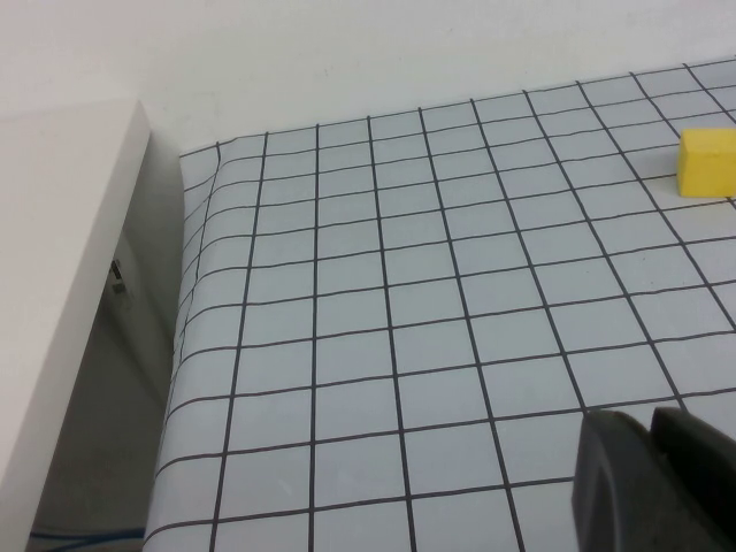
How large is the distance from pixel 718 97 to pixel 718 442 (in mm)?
654

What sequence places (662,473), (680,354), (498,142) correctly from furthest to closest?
(498,142) > (680,354) > (662,473)

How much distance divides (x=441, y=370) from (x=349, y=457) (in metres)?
0.082

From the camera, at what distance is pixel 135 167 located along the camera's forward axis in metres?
0.654

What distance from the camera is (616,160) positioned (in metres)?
0.597

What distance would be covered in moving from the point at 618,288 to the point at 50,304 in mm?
379

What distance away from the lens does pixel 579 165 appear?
60.0cm

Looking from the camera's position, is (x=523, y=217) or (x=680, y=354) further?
(x=523, y=217)

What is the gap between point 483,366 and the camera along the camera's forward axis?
436mm

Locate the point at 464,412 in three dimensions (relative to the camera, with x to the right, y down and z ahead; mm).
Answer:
(55, 76, 410)

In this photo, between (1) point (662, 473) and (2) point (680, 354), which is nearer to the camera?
(1) point (662, 473)

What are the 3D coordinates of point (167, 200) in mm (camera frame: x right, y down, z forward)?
(-224, -91, 776)

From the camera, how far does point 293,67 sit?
691mm

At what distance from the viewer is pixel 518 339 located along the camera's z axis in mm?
450

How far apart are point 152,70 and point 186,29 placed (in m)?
0.056

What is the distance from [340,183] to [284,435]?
11.04 inches

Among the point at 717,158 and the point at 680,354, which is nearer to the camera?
the point at 680,354

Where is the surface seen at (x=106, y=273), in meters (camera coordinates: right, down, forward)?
(-0.202, -0.007, 0.538)

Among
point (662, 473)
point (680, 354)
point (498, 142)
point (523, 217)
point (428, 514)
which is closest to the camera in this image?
point (662, 473)

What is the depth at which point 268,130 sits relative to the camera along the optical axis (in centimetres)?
73.0

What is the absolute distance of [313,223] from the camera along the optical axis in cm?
58.5

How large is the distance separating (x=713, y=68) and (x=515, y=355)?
1.468 feet

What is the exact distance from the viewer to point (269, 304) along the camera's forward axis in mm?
510
